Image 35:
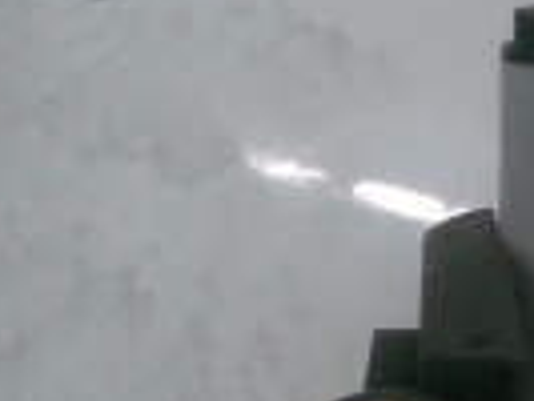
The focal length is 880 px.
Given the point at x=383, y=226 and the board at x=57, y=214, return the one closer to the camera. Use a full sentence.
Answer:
Comparing the point at x=383, y=226 and the board at x=57, y=214, the smaller distance from the camera belongs to the point at x=383, y=226.
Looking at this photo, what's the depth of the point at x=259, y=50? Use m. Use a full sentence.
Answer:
The camera is separated from the point at x=259, y=50 by 0.210 metres.
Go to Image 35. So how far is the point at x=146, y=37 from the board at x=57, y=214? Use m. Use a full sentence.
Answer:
A straight line from the point at x=146, y=37 to the board at x=57, y=214 would be 0.048 metres long.
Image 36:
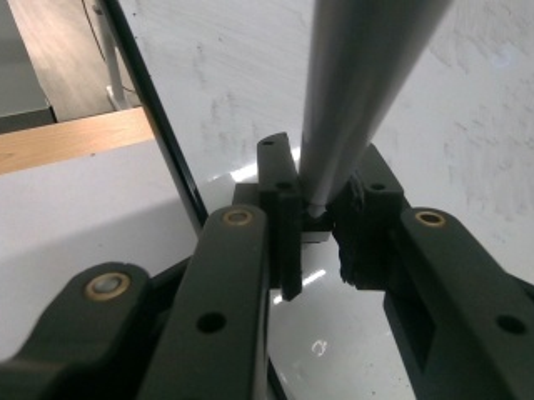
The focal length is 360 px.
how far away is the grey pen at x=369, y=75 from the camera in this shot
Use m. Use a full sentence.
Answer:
The image puts the grey pen at x=369, y=75 at a depth of 0.049 metres.
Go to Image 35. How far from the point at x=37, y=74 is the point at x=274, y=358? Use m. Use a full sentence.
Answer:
The straight-line distance between the point at x=274, y=358 and the point at x=37, y=74 is 0.100 metres.
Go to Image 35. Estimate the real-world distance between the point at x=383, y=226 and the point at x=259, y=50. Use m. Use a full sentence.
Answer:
Measured point to point, the point at x=383, y=226 and the point at x=259, y=50 are 0.054 metres apart.
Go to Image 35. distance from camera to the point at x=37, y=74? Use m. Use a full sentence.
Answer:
The depth of the point at x=37, y=74 is 0.241 metres.
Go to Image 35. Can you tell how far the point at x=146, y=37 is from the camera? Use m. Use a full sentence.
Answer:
The distance from the camera to the point at x=146, y=37 is 0.227 metres.
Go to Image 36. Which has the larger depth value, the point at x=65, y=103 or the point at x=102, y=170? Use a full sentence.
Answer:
Between the point at x=102, y=170 and the point at x=65, y=103, the one that lies farther from the camera is the point at x=65, y=103.
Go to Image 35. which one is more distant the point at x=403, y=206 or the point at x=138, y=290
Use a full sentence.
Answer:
Out of the point at x=403, y=206 and the point at x=138, y=290, the one further from the camera is the point at x=138, y=290.
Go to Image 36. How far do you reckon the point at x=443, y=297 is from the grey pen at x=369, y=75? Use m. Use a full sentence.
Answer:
Going straight from the point at x=443, y=297 to the grey pen at x=369, y=75 covers 0.038 metres.
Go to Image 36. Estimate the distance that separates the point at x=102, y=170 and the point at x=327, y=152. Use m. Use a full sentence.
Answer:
Measured in 3D, the distance from the point at x=102, y=170 to the point at x=327, y=152 is 0.248 metres.
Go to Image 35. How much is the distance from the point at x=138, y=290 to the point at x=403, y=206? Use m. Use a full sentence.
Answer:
Between the point at x=138, y=290 and the point at x=403, y=206, the distance is 0.068 metres.
